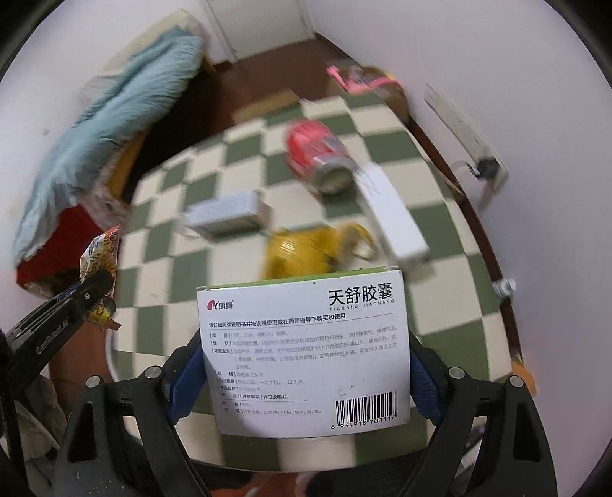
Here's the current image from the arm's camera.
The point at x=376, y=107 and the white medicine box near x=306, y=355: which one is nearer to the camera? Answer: The white medicine box near x=306, y=355.
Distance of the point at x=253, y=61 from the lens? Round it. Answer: 64 inches.
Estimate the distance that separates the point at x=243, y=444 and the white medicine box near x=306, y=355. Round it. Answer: 9 inches.
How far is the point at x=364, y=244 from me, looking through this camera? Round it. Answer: 10 inches.
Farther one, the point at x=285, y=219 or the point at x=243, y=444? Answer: The point at x=285, y=219.
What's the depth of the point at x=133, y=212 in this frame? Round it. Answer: 16 inches.
